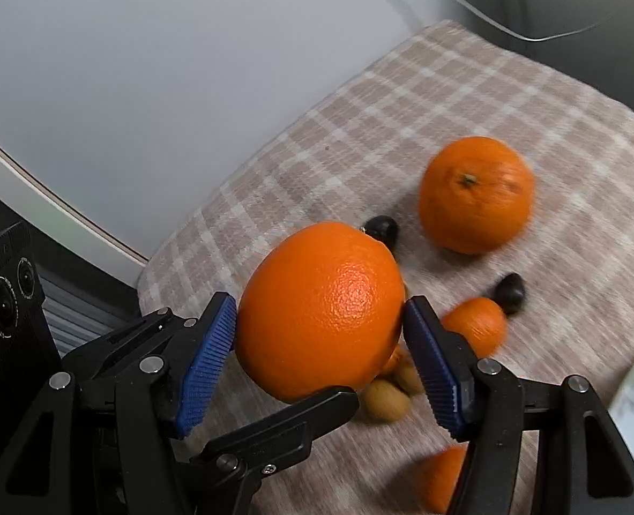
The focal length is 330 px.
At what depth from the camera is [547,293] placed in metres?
0.158

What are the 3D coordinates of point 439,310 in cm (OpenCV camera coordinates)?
(7.2, 3.3, 18.4)

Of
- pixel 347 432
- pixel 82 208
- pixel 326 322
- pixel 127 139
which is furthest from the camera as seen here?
pixel 82 208

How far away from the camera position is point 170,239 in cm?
31.8

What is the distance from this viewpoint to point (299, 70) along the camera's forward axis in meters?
0.289

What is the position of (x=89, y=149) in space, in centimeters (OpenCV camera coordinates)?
(-21.5, -9.4, 24.3)

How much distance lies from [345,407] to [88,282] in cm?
48.7

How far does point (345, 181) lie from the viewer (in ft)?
0.837

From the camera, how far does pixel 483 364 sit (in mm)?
76

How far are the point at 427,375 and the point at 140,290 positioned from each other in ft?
0.996

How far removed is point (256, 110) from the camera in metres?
0.301

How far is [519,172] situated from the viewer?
0.491 feet

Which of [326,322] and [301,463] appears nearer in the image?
[326,322]

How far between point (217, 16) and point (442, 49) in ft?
0.765

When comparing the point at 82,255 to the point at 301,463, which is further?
the point at 82,255

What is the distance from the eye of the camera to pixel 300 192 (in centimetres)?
26.9

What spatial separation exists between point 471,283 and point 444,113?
152 mm

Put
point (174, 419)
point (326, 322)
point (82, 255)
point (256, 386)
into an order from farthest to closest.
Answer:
point (82, 255) > point (256, 386) > point (326, 322) > point (174, 419)

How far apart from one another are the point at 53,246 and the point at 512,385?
0.507 m

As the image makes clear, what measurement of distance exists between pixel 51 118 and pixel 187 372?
0.928 ft

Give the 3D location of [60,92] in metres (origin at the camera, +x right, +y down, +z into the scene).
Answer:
(-0.224, -0.133, 0.192)

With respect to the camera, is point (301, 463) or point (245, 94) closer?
point (301, 463)

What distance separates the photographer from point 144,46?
20.6 cm
